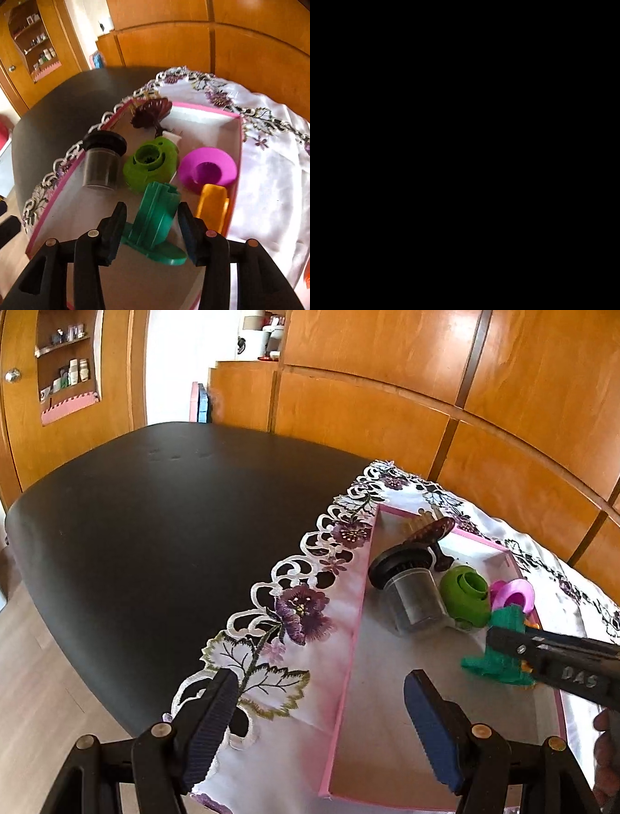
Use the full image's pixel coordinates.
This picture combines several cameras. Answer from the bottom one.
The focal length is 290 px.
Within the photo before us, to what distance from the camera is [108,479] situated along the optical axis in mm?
399

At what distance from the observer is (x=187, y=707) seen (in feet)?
0.256

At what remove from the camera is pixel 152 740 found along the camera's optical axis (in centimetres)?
6.0

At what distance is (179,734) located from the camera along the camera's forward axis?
6.5 cm

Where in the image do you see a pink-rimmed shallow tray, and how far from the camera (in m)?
(346,690), 0.163 m

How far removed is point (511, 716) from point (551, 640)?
7.3cm

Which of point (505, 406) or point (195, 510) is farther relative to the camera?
point (505, 406)

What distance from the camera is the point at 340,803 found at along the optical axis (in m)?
0.123

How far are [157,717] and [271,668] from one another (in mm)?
90

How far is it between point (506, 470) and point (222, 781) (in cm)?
62.9

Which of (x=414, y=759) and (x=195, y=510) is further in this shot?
(x=195, y=510)

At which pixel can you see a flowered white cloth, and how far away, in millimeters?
[276,690], 175 millimeters

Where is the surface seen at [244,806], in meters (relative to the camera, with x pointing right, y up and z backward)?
(-0.042, -0.145, -0.122)

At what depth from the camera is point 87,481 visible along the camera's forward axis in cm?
39.7

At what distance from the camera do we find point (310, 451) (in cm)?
53.2

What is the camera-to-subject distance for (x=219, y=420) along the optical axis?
72.8cm

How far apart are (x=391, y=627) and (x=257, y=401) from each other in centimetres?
62.9

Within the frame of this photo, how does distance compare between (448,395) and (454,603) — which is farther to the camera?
(448,395)

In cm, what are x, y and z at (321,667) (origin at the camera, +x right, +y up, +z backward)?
(0.8, -7.5, -19.2)

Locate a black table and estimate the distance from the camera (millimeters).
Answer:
[161, 528], 302 millimeters
